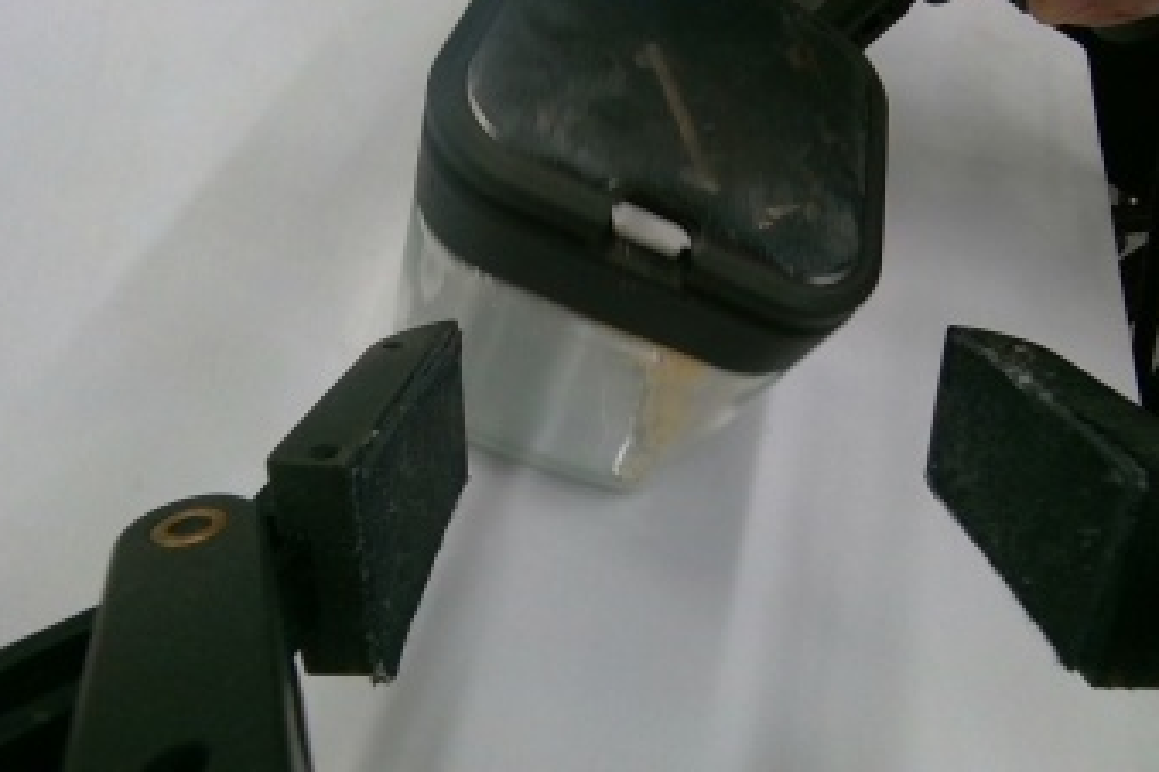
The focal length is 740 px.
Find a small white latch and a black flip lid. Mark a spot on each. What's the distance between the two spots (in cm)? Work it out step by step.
Small white latch: pixel (637, 223), depth ≈ 10.6 cm
Black flip lid: pixel (644, 87), depth ≈ 11.7 cm
Offset in the image plane ≈ 2.4 cm
Depth offset = 11.7 − 10.6 = 1.1 cm
Total distance = √(offset in the image plane² + depth offset²) = √(2.4² + 1.1²) = 2.6 cm
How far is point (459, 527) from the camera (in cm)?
16.1
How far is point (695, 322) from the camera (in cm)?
11.1
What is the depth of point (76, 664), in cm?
6.3
